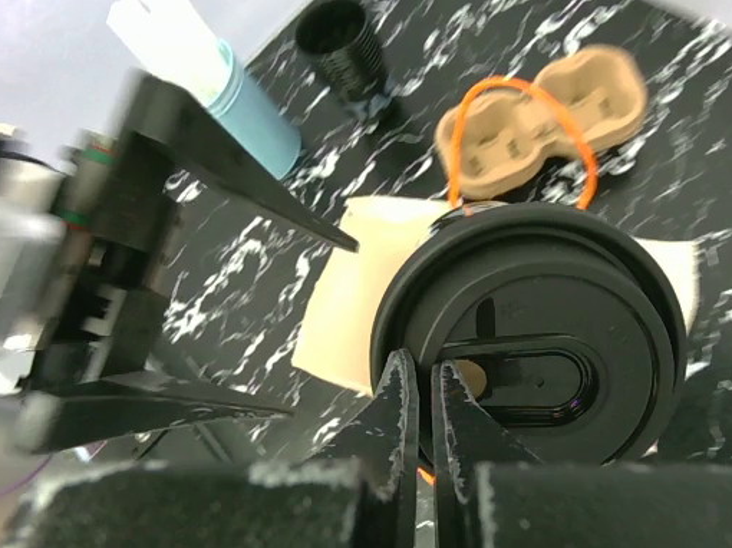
**Question:** In a top-bottom mirrored copy of this photo, which side shows the brown cup carrier, right or left?
**Answer:** right

**Question:** Filling the blank in 'the brown cup carrier is to the ___ of the black-lidded cup', which word makes it true, right or left?
**Answer:** right

**Question:** If the photo is trimmed a little at a time from the top, which of the black-lidded cup or the brown cup carrier gets cut off first?
**Answer:** the black-lidded cup

